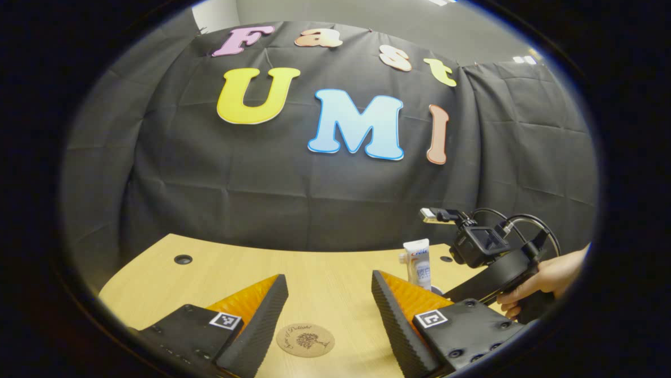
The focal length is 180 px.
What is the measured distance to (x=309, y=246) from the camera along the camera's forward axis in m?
0.72

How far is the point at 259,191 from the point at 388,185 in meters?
0.54

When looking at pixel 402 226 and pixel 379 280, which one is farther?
pixel 402 226

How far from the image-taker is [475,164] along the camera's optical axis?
88.6cm

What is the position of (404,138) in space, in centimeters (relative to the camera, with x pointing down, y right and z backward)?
(-27.3, 32.9, -78.9)

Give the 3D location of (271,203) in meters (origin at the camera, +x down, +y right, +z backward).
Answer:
(0.063, -0.253, -0.683)

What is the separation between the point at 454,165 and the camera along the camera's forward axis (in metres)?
0.85

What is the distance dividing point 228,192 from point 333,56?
0.92 m

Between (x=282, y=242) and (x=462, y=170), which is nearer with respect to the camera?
(x=282, y=242)

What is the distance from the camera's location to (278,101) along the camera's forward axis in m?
0.66

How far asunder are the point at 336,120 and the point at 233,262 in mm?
718

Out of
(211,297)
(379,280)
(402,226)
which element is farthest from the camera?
(402,226)

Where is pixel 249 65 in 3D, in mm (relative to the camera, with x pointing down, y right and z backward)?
(-691, -412, -611)

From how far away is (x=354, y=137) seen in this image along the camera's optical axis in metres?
0.74

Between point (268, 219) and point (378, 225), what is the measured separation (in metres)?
0.47

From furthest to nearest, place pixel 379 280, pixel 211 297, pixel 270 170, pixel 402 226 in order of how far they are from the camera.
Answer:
1. pixel 402 226
2. pixel 270 170
3. pixel 211 297
4. pixel 379 280

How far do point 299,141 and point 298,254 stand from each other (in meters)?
0.49

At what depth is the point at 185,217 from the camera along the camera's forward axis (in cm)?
58.5

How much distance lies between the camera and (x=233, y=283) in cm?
33.8

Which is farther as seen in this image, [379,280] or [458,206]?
[458,206]

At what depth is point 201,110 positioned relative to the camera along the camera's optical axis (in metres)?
0.56

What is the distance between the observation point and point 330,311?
0.31 metres

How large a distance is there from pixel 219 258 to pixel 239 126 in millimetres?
570
